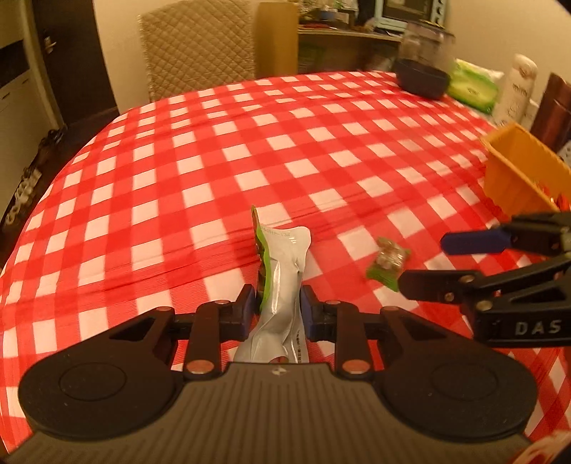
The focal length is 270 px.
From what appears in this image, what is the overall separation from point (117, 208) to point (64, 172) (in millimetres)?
157

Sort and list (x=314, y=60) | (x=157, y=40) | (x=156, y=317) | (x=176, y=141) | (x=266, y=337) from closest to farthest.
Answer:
1. (x=156, y=317)
2. (x=266, y=337)
3. (x=176, y=141)
4. (x=157, y=40)
5. (x=314, y=60)

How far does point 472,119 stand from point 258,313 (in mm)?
541

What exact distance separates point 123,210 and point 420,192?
30.3cm

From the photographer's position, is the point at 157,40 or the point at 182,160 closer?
the point at 182,160

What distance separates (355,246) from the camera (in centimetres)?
20.5

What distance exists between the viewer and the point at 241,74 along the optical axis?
932 mm

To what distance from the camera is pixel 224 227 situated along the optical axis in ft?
0.711

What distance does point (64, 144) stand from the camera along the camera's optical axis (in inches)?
73.58

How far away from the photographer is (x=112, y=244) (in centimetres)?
20.5

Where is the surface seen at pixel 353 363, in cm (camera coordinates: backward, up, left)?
(-6.1, -3.6, -2.0)

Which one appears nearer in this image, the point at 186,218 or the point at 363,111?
the point at 186,218

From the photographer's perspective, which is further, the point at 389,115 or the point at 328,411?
the point at 389,115

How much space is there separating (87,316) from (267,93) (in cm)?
41.0

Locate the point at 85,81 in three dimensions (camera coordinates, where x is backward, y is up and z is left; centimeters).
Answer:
(-185.9, 145.6, 194.6)

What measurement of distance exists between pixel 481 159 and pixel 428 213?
19.0 cm

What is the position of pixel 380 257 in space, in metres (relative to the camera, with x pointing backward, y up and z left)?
(-0.183, -0.024, -0.075)

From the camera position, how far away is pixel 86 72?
5.914ft

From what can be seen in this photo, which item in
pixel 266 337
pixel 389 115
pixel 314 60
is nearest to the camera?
pixel 266 337

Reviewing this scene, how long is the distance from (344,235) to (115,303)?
18.9 cm

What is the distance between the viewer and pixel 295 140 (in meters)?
0.307

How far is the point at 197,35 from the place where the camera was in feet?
2.505

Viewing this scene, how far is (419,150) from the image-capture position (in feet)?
0.993
